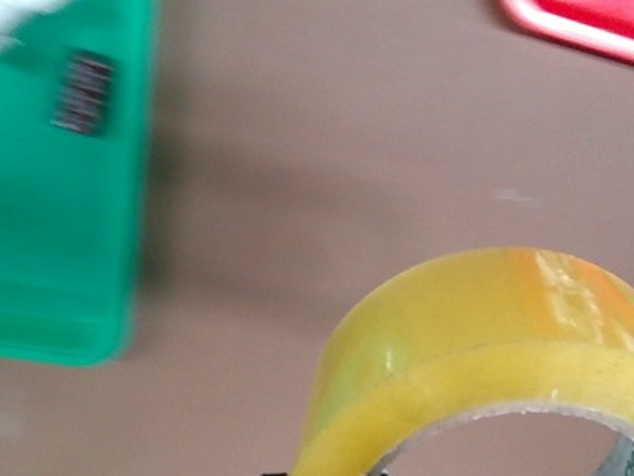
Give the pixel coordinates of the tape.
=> 538,346
